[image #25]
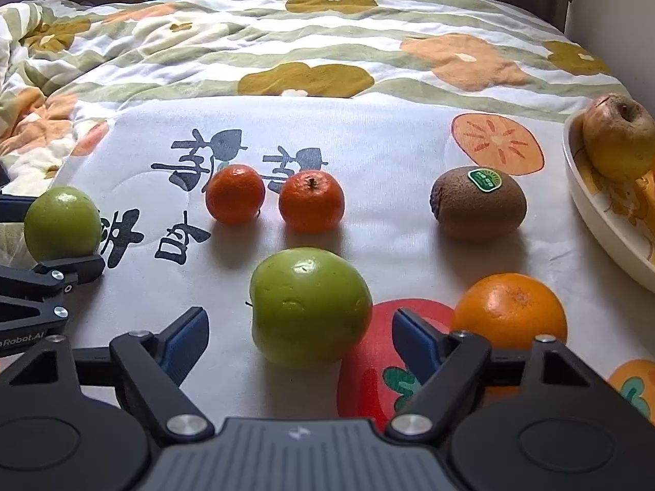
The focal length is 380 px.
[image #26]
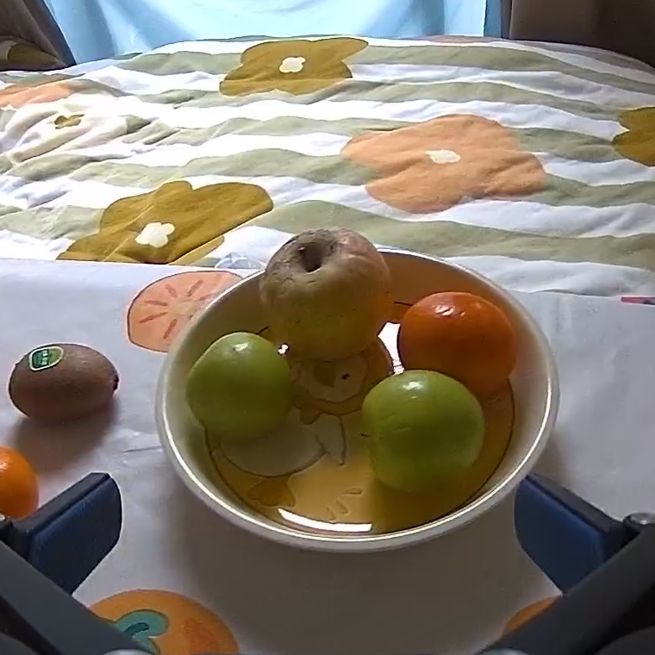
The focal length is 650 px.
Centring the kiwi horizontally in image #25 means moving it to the left.
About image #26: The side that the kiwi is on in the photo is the left.
